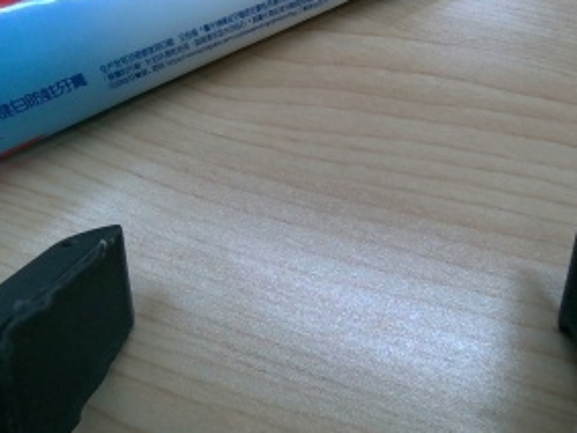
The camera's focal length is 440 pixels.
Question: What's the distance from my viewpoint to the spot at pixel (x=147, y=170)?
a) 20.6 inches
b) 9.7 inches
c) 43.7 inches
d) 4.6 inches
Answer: d) 4.6 inches

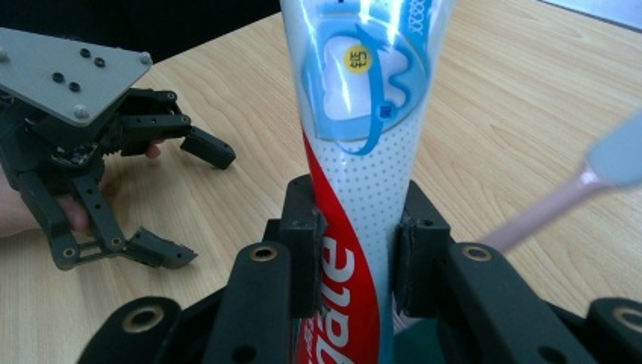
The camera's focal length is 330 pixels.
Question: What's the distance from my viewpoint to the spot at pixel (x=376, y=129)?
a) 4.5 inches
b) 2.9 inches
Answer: b) 2.9 inches

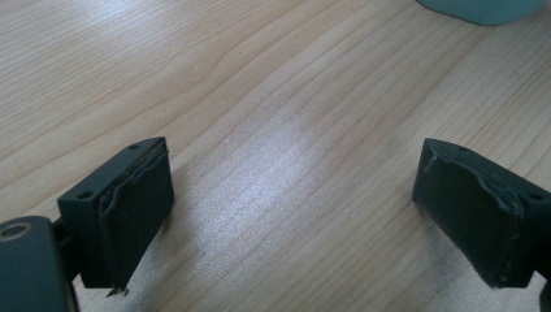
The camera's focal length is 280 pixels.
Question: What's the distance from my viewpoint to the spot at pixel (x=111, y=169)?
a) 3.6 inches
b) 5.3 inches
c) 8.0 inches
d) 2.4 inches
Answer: d) 2.4 inches

